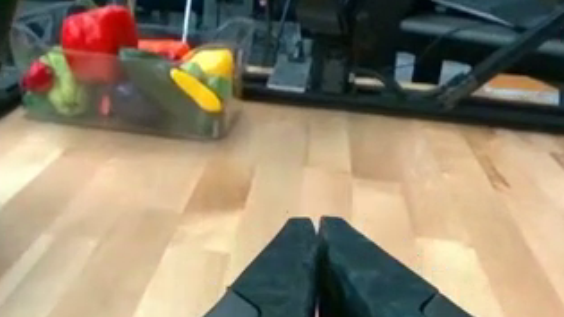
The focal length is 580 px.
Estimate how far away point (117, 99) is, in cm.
61.8
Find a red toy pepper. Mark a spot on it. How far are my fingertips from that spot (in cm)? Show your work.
Where the fingertips would meet: at (318, 242), depth: about 11.0 cm
Red toy pepper: at (99, 33), depth: about 60.6 cm
Ahead = object depth - fingertip depth = 60.6 - 11.0 = 49.6 cm
Right of the fingertips: about -18.3 cm
Down from the fingertips: about -13.2 cm
Distance = sqrt(ahead^2 + right^2 + down^2) = sqrt(49.6^2 + (-18.3)^2 + (-13.2)^2) = 54.5 cm
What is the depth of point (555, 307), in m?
0.39
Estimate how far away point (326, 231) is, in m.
0.10
